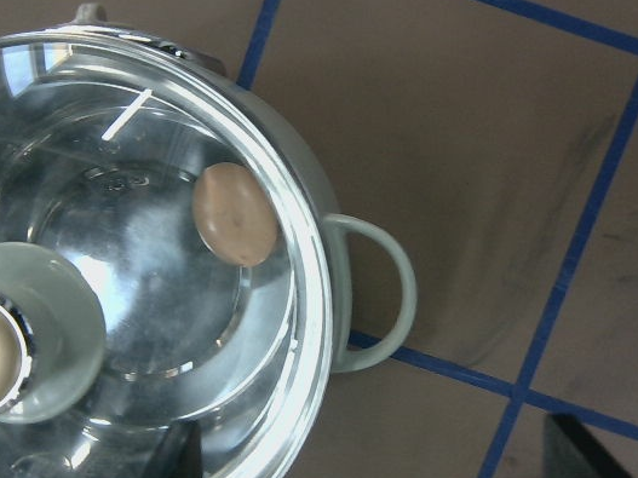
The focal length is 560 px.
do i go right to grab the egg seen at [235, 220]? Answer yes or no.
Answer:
No.
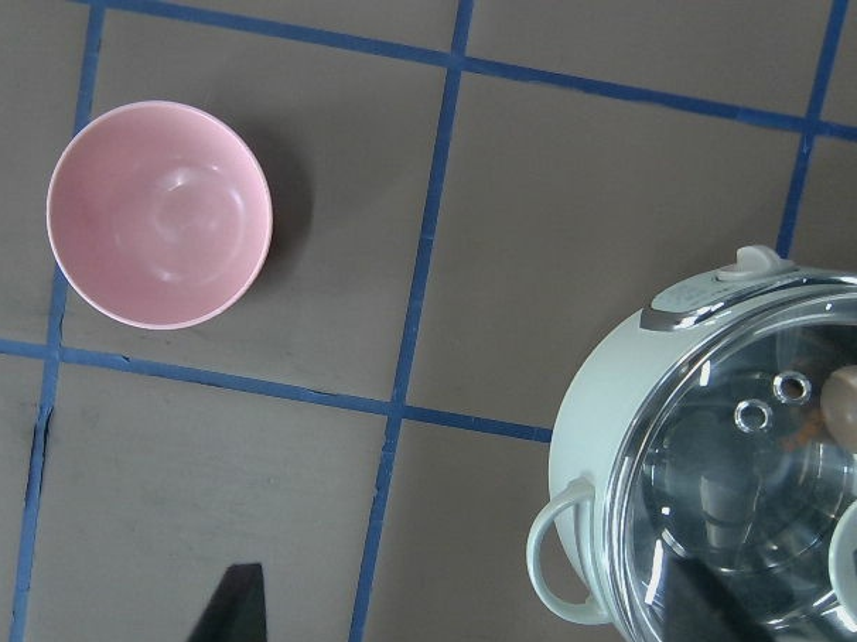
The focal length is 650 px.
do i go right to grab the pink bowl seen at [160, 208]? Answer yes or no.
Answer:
No.
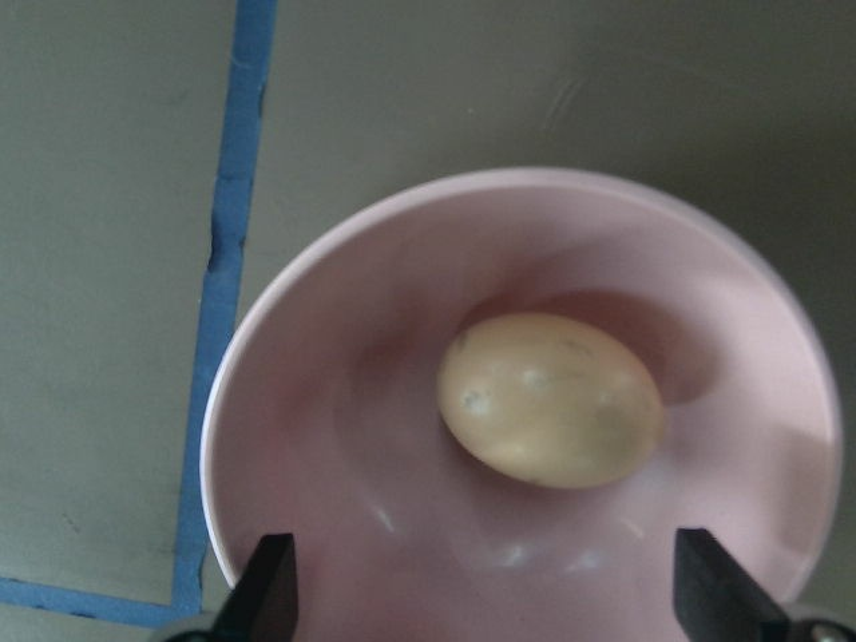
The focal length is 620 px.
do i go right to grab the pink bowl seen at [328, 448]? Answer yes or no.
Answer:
No.
